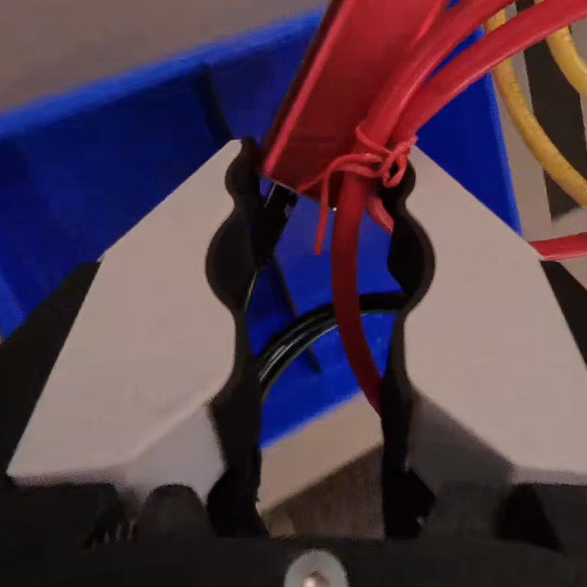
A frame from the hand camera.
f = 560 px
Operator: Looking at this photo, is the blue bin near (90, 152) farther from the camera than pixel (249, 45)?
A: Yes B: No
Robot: A
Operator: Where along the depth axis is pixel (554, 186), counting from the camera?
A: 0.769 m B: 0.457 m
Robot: B
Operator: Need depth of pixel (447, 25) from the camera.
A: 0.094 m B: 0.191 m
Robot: A
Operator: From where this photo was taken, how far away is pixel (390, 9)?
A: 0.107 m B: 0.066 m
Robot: A
